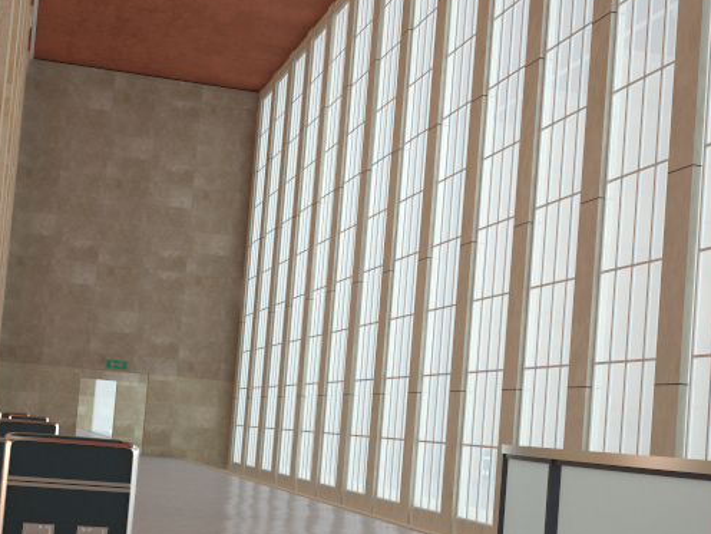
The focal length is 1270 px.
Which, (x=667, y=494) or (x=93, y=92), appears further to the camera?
(x=93, y=92)

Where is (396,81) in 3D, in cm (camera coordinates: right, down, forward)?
(122, -550, 3821)

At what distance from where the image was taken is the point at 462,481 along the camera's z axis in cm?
2899

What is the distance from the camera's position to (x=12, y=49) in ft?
78.1

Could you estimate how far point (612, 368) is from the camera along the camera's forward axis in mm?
22453

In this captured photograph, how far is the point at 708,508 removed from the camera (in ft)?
24.6

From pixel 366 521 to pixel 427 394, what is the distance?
7083 mm

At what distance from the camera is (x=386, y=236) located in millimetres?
36854

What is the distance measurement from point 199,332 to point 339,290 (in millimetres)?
17800

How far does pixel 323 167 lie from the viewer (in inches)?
1817

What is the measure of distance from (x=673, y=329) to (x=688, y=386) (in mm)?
988

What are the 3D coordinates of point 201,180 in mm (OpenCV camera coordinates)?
(-7147, -3991, 59249)

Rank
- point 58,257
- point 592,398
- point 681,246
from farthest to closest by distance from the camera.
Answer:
point 58,257 > point 592,398 > point 681,246

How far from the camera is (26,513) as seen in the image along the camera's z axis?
9958 millimetres

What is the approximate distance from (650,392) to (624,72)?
6.13 m

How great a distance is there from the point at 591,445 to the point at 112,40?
36605mm

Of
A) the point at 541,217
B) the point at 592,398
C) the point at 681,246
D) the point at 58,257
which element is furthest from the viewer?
the point at 58,257

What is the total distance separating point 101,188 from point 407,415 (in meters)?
29.1

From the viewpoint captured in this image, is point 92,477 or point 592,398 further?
point 592,398

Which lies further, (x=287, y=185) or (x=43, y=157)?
(x=43, y=157)

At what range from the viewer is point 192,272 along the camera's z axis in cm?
5868

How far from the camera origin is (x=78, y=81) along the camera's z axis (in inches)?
2284

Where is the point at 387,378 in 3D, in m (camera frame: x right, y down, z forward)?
(0.91, 3.13, 35.51)
